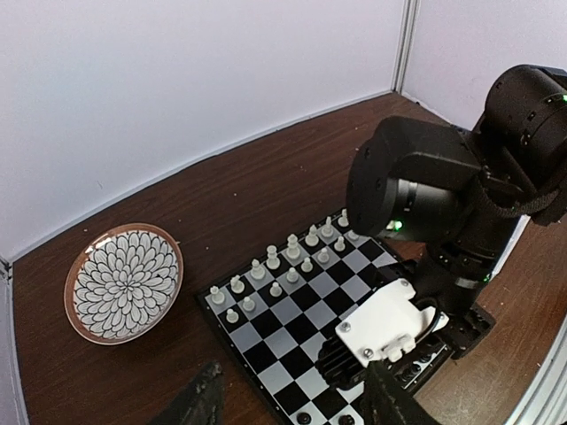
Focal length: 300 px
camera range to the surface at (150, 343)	35.8 cm
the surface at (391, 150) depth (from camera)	14.2 cm
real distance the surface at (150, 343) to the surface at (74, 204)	35.5 cm
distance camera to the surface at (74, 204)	50.5 cm
